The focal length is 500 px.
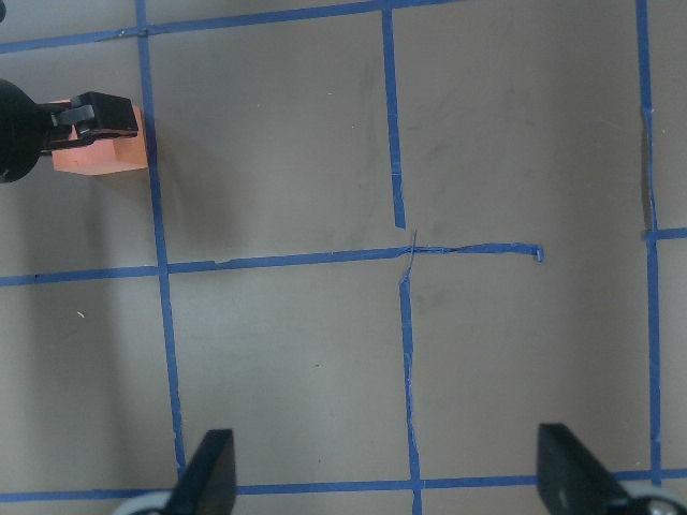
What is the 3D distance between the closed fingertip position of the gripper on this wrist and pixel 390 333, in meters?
0.341

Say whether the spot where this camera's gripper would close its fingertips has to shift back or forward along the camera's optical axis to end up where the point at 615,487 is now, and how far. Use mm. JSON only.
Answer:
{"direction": "back", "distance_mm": 49}

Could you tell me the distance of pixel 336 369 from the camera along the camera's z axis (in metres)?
0.507

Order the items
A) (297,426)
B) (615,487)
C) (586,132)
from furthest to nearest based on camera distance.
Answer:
(297,426) → (586,132) → (615,487)

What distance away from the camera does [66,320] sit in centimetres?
52.4

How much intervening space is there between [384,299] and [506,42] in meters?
0.272

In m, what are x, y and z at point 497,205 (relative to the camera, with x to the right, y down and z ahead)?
(0.148, -0.052, 0.483)

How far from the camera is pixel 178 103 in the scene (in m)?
0.498

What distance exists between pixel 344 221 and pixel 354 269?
4.9 centimetres

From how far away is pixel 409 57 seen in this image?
18.82 inches

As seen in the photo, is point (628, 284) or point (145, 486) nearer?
point (628, 284)

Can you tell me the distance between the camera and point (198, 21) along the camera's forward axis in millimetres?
490

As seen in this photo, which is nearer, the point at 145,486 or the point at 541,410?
the point at 541,410

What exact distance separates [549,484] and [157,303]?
0.454m

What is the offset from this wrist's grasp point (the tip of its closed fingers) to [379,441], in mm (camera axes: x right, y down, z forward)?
(23, 128, 349)

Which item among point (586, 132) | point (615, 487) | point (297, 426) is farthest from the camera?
point (297, 426)

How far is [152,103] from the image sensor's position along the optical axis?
0.500 metres

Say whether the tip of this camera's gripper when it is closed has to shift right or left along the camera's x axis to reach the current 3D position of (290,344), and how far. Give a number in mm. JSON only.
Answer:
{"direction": "left", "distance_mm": 68}

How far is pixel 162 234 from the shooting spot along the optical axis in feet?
1.670

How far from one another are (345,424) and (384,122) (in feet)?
1.002

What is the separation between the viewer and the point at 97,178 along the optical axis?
0.510 m

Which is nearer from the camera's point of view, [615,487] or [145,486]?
[615,487]

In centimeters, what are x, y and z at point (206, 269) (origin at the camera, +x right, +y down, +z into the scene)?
(-14.1, 1.1, 50.8)

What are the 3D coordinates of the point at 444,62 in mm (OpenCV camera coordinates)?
(95, -188, 476)

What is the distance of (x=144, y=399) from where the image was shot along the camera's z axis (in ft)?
1.719

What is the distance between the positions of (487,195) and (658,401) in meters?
0.263

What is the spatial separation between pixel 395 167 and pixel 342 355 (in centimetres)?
19.5
